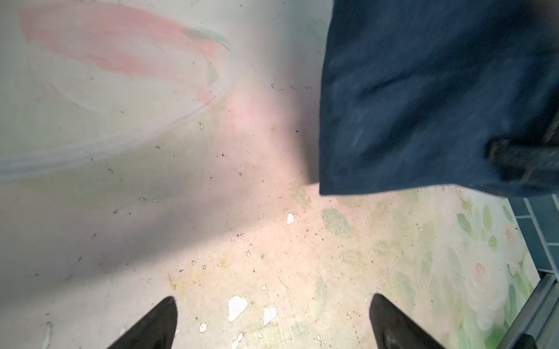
the spot at [472, 290] observed depth (mm) = 343
farthest of the spot at [97, 286] and the spot at [108, 31] = spot at [108, 31]
the spot at [205, 210] observed depth (mm) = 195
3D dist the spot at [472, 290] to the spot at [375, 300] (mm) = 414
the spot at [216, 28] or the spot at [375, 300] in front = spot at [375, 300]
the spot at [189, 293] z distance from camera (mm) = 177
